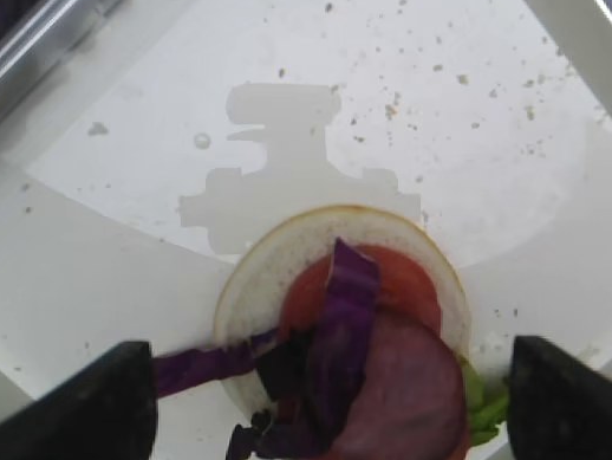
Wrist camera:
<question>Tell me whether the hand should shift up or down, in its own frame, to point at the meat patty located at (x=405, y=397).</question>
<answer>down</answer>
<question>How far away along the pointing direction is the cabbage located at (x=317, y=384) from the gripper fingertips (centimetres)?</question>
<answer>5.0</answer>
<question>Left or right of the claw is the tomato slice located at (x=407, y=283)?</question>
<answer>right</answer>
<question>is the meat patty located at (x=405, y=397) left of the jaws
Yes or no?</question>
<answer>no</answer>
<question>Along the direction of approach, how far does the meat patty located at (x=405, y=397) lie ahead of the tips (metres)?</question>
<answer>0.058</answer>
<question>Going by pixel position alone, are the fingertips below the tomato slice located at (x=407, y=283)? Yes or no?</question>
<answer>yes</answer>
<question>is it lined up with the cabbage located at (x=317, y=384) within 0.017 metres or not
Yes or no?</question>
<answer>no</answer>
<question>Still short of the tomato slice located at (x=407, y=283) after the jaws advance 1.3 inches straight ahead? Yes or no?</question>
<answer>yes</answer>
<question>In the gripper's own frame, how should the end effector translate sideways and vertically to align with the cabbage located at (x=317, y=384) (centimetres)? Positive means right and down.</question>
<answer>(-0.4, 3.6)</answer>
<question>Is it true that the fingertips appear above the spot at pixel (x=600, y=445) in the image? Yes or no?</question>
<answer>yes</answer>
